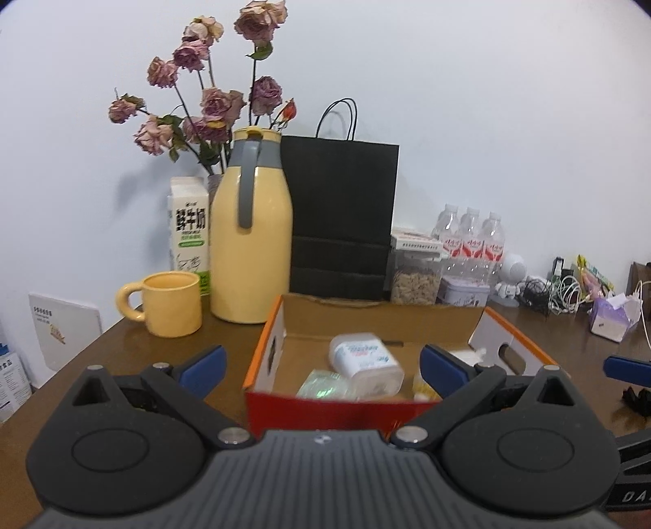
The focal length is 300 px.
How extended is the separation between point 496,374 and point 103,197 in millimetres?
915

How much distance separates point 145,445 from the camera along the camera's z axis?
48mm

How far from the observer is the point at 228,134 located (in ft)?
1.579

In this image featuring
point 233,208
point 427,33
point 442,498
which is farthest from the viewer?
point 427,33

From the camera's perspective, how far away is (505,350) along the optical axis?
1.174 feet

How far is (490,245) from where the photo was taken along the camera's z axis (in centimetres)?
65.3

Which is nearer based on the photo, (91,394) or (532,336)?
(91,394)

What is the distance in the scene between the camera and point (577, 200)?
2.164 ft

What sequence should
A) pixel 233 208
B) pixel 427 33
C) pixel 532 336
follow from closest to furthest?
pixel 233 208 → pixel 532 336 → pixel 427 33

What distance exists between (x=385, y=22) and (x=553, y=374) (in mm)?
809

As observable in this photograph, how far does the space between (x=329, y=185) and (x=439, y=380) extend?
1.641 ft

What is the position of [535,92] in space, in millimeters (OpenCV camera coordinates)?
(593, -500, 583)

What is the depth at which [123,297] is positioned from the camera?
0.393 m

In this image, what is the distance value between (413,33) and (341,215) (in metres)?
0.517

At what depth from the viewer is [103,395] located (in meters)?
0.071

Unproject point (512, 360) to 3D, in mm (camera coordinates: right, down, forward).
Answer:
(252, 118, 337)

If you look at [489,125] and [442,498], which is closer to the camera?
[442,498]

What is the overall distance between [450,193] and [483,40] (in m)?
0.463

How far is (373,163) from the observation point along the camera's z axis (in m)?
0.550

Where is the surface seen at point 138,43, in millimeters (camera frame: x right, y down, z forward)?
(-520, -638, 546)

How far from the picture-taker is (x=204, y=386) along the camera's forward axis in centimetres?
11.4

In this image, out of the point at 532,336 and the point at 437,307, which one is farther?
the point at 532,336

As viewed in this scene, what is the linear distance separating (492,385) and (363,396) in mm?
255
